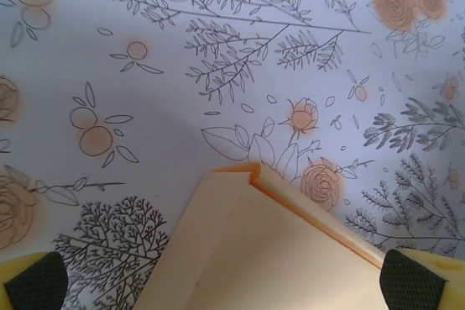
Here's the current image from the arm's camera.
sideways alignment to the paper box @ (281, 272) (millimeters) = right 19
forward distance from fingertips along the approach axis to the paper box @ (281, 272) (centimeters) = 0.7
